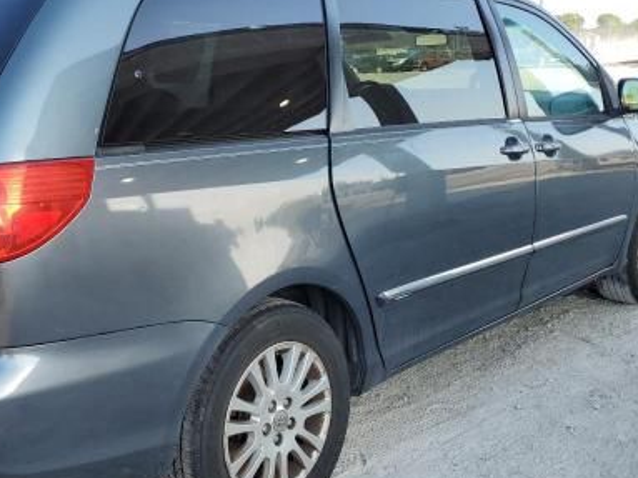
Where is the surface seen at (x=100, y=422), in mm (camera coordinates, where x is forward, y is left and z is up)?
(2078, 560, -471)

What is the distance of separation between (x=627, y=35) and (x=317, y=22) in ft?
199

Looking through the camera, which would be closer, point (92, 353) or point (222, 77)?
point (92, 353)

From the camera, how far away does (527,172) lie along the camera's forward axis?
3.53m

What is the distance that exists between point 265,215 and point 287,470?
837 mm

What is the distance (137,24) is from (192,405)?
1073 mm

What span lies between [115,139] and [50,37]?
0.99 ft

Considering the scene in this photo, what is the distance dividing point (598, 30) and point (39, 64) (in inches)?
2023

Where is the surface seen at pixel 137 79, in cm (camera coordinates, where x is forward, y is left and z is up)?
(215, 49, 43)

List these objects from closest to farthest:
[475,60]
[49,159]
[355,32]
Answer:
[49,159]
[355,32]
[475,60]

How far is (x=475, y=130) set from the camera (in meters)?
3.29

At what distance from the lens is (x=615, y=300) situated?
4.82m

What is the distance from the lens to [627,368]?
3927 millimetres

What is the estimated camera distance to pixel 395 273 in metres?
2.88

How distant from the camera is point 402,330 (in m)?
3.01

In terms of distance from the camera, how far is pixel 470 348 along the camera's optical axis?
13.6 ft

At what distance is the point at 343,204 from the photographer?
8.60ft

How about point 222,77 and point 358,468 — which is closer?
point 222,77

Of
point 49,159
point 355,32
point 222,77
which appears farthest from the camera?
point 355,32

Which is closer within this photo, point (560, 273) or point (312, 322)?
point (312, 322)

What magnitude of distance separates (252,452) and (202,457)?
211mm

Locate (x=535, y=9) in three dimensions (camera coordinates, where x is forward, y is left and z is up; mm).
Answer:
(3972, -1025, 1096)

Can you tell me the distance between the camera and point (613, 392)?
3674 mm
